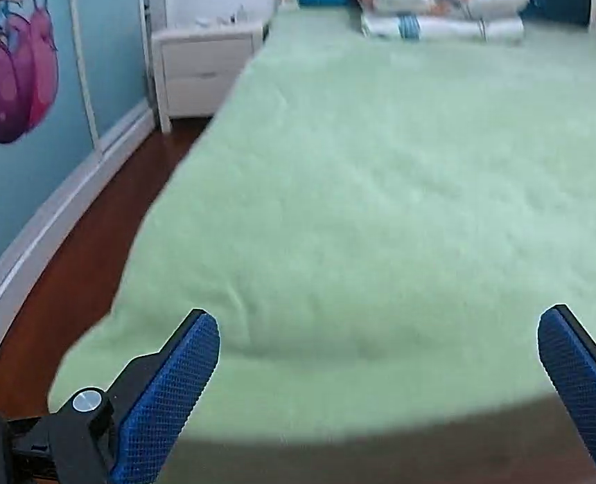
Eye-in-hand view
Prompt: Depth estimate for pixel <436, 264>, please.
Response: about 390 millimetres

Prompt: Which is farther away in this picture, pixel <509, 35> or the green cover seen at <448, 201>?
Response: pixel <509, 35>

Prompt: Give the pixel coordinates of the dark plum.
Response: not in view

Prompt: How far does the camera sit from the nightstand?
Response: about 1819 millimetres

